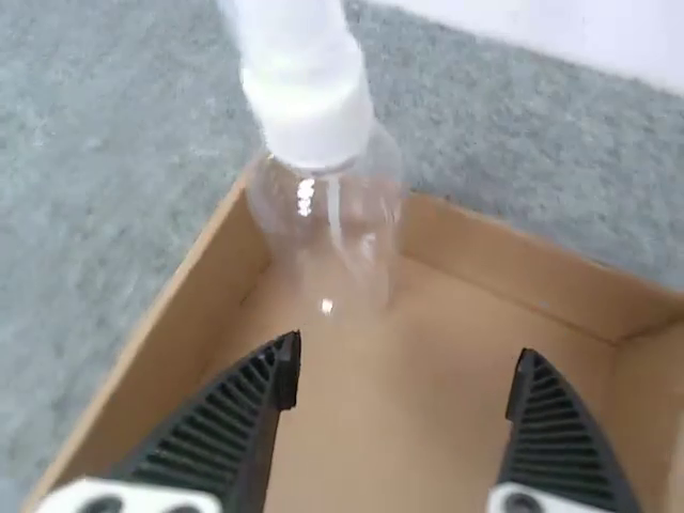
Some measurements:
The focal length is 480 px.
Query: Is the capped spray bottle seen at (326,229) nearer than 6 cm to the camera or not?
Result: no
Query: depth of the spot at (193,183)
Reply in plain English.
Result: Its depth is about 22.5 cm.
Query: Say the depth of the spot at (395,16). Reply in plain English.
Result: Roughly 26.4 cm from the viewpoint.
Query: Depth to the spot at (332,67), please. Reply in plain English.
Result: 8.2 cm from the camera.
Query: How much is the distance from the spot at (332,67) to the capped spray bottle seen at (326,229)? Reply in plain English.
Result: That's roughly 4.4 cm.
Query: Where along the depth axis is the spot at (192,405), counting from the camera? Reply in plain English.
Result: The spot at (192,405) sits about 9.4 cm away.
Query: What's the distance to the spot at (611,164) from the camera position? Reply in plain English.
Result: Close to 22.3 cm.
